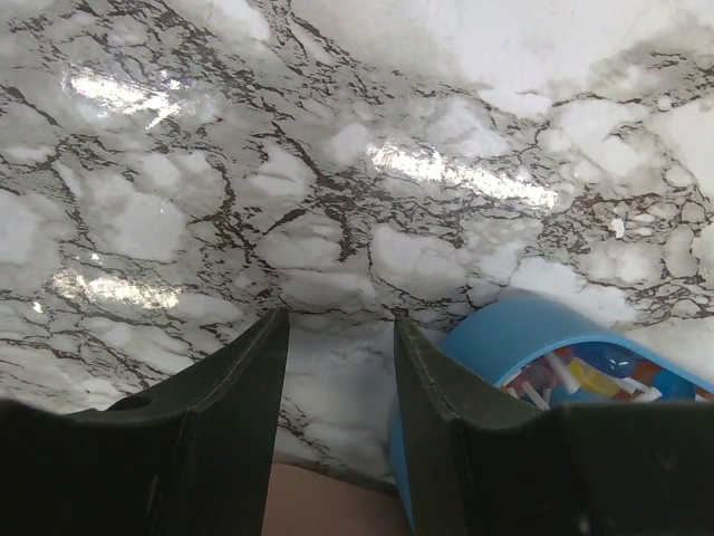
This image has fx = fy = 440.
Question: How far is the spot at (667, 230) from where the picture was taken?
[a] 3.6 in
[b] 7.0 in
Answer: [b] 7.0 in

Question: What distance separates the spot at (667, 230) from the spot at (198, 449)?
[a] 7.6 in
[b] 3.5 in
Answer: [a] 7.6 in

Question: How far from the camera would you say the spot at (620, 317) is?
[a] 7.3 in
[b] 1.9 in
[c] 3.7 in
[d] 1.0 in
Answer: [a] 7.3 in

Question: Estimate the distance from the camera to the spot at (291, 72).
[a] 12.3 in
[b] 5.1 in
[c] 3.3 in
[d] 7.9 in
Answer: [b] 5.1 in

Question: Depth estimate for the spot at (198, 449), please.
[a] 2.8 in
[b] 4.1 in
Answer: [a] 2.8 in

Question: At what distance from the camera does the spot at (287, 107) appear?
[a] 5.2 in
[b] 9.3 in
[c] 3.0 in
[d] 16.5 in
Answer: [a] 5.2 in

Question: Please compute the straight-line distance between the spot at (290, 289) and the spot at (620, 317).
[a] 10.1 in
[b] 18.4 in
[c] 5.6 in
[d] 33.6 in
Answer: [c] 5.6 in

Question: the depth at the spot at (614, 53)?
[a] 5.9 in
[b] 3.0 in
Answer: [a] 5.9 in

